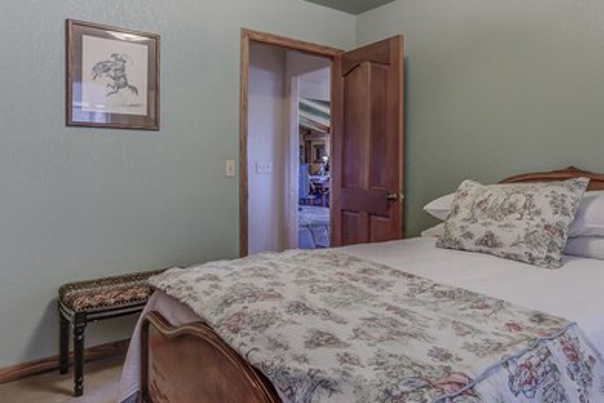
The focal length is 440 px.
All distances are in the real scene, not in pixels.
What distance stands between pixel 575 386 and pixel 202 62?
281cm

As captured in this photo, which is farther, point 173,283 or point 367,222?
point 367,222

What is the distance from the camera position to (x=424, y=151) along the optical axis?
3.20m

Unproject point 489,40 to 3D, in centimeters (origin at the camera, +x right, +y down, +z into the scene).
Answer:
(121, -104, 266)

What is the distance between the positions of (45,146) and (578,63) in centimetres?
297

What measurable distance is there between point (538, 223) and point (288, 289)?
1.13m

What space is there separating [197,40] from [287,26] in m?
0.71

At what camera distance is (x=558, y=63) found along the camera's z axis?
230 cm

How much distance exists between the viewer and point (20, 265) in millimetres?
2663

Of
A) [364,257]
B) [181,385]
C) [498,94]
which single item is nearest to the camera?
[181,385]

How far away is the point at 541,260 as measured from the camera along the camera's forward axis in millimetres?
1737

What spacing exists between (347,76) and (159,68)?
139 centimetres

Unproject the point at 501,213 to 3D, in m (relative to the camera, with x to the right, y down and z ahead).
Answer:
(0.93, 0.06, 1.96)

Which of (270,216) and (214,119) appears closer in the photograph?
(214,119)

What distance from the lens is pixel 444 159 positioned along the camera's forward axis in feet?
9.94

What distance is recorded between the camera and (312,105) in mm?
7310

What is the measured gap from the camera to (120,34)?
2.79 metres

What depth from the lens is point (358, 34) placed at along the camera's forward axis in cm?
375

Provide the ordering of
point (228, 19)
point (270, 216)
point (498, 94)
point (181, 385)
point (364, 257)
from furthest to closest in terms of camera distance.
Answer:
point (270, 216)
point (228, 19)
point (498, 94)
point (364, 257)
point (181, 385)

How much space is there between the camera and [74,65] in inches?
106

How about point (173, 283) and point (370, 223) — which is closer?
point (173, 283)

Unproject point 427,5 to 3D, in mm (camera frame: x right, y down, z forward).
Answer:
(926, -1447, 3070)

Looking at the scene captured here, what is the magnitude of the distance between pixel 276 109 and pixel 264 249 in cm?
143
